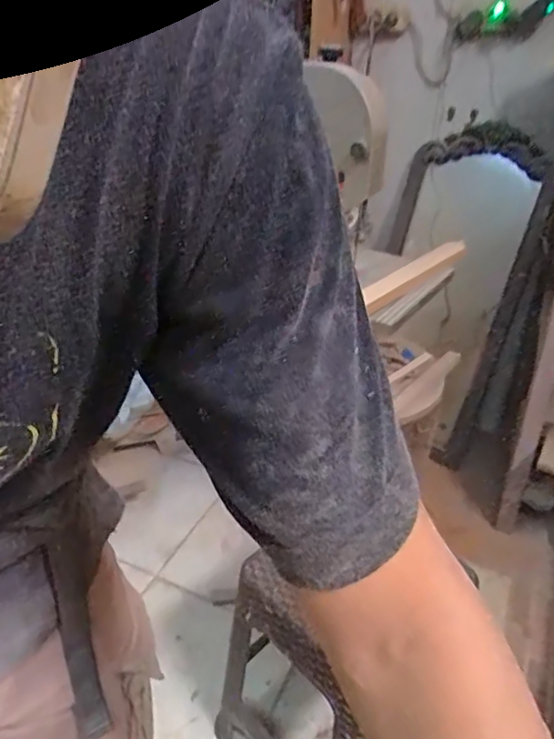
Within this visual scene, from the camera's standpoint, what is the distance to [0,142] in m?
0.091

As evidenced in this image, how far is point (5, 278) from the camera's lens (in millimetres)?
196

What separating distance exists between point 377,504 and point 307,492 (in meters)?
0.030

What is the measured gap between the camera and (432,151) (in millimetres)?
1482

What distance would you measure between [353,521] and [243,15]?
0.628 ft

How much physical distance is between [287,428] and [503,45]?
1453 mm

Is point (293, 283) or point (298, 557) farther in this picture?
point (298, 557)

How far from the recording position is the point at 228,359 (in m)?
0.222

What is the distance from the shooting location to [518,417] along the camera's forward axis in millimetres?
1406

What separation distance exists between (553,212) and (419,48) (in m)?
0.525

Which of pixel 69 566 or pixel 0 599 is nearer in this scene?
pixel 0 599

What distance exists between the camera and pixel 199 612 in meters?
1.343

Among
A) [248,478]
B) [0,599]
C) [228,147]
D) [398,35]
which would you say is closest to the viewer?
[228,147]

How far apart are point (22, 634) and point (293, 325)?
0.371 m

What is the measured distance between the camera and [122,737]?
0.569 m

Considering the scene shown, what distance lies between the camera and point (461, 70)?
1.384m

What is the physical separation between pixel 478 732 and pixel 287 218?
22.2 cm

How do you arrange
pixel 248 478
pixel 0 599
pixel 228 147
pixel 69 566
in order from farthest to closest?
pixel 69 566 → pixel 0 599 → pixel 248 478 → pixel 228 147

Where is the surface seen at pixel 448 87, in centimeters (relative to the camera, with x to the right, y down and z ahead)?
(42.0, -69.2, 141.0)

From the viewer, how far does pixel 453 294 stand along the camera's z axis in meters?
1.602

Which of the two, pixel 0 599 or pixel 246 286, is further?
pixel 0 599

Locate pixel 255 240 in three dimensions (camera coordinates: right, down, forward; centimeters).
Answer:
(-0.8, -4.6, 20.3)

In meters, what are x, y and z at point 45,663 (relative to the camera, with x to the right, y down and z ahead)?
(-0.187, 0.236, 0.468)
